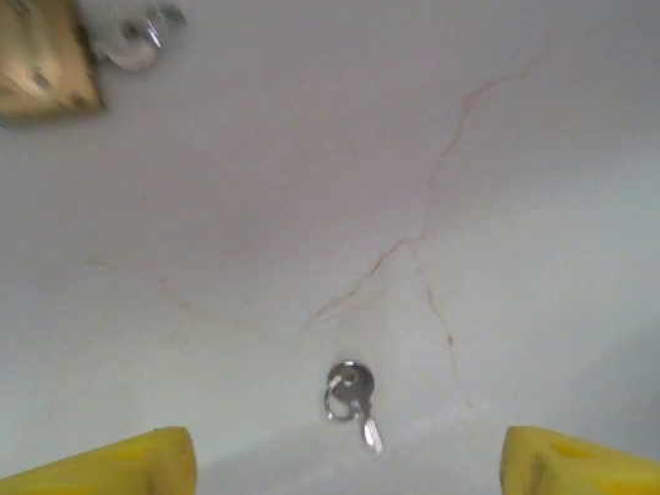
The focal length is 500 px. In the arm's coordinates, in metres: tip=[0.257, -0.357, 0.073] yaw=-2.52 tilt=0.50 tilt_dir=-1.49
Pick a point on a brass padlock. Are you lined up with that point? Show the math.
Brass padlock: at (33, 53)
Going straight down, the gripper lands at: (296, 383)
Error right in the image: about -0.065 m
Error up in the image: about 0.087 m
Image right, in the arm's axes = (cos(yaw), sin(yaw)) = (cos(-2.52), sin(-2.52)) = (-0.813, -0.582)
Image up, in the arm's axes = (-sin(yaw), cos(yaw)) = (0.582, -0.813)
Move = error right * image right + error up * image up = -0.065 * (-0.813, -0.582) + 0.087 * (0.582, -0.813) = (0.103, -0.033) m
Goal = tip + move = (0.257, -0.357) + (0.103, -0.033) = (0.360, -0.390) m
Distance to move = sqrt(0.103^2 + (-0.033)^2) = 0.108 m
Lined up (within 0.02 m)? 0.108 >= 0.02, so no
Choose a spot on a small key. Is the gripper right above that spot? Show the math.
Small key: at (352, 383)
Going straight down, the gripper lands at: (296, 383)
Error right in the image: about 0.017 m
Error up in the image: about -0.001 m
Image right, in the arm's axes = (cos(yaw), sin(yaw)) = (cos(-2.52), sin(-2.52)) = (-0.813, -0.582)
Image up, in the arm's axes = (-sin(yaw), cos(yaw)) = (0.582, -0.813)
Move = error right * image right + error up * image up = 0.017 * (-0.813, -0.582) + (-0.001) * (0.582, -0.813) = (-0.014, -0.009) m
Goal = tip + move = (0.257, -0.357) + (-0.014, -0.009) = (0.243, -0.366) m
Distance to move = sqrt((-0.014)^2 + (-0.009)^2) = 0.017 m
Lined up (within 0.02 m)? 0.017 < 0.02, so yes
